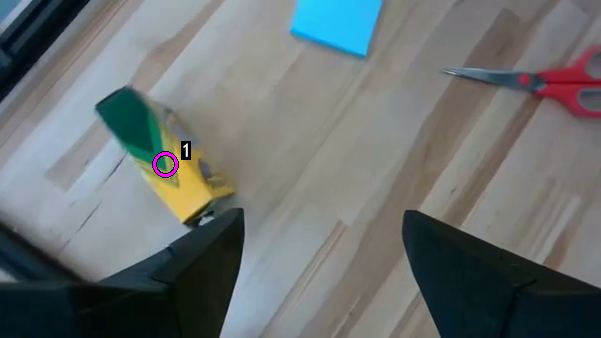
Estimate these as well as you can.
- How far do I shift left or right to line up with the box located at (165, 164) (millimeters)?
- Left 103 millimeters.
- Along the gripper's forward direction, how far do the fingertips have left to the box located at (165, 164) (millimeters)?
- ~98 millimeters.
